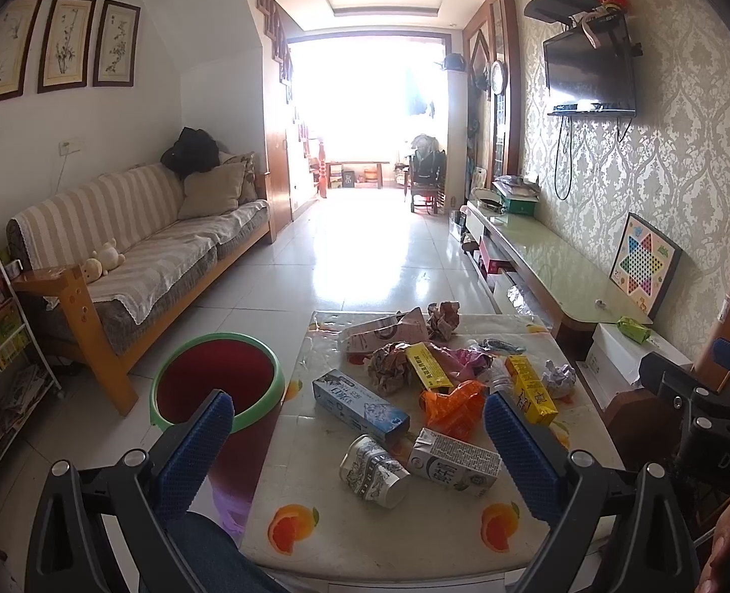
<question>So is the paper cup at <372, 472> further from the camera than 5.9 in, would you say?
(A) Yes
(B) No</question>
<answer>A</answer>
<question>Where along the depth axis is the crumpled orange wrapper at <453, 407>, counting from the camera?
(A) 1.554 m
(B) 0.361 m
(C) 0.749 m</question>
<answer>B</answer>
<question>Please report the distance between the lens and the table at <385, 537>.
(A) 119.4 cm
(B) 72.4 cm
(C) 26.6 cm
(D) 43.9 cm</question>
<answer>C</answer>
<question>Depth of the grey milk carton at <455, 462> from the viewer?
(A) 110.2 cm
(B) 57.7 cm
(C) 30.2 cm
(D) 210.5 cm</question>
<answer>C</answer>
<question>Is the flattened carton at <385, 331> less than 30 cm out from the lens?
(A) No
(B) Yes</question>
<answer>A</answer>
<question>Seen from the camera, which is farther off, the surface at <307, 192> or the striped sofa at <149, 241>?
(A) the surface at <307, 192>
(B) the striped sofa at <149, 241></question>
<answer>A</answer>
